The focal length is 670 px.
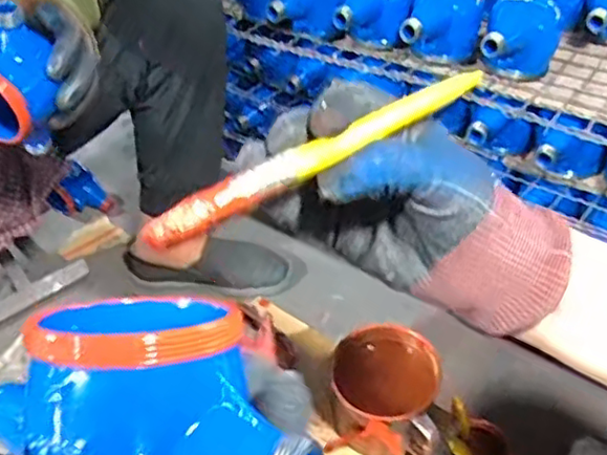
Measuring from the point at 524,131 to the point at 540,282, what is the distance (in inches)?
21.38

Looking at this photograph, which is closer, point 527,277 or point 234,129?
point 527,277

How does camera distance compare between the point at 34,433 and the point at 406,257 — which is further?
the point at 406,257

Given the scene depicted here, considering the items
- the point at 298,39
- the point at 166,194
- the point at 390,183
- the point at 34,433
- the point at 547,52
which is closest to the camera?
the point at 34,433

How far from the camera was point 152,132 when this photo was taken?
3.117 ft

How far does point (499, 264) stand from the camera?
0.32m

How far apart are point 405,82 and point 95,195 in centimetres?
71.7

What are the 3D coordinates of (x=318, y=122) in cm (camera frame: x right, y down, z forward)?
(0.7, -4.7, 29.9)

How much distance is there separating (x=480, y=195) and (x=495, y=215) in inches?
0.54

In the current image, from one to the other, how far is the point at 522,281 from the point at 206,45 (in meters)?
0.70

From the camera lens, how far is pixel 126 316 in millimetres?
285

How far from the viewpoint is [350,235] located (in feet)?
1.14

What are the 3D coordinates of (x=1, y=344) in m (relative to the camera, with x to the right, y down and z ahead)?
(-0.461, 0.179, 1.030)

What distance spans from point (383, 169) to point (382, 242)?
0.194ft

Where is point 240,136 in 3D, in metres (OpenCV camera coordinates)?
(-0.099, -0.142, 1.050)

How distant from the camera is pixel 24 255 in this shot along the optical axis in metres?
1.19

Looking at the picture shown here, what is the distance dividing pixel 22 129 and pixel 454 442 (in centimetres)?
49.4

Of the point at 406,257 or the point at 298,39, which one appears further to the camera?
the point at 298,39

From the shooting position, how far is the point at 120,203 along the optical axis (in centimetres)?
128.4

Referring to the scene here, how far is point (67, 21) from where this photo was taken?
61.6cm

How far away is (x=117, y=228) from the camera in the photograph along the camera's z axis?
124.7 cm

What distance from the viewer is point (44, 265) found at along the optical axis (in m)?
1.18

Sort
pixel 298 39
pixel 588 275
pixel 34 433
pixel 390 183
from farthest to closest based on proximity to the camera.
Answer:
1. pixel 298 39
2. pixel 588 275
3. pixel 390 183
4. pixel 34 433
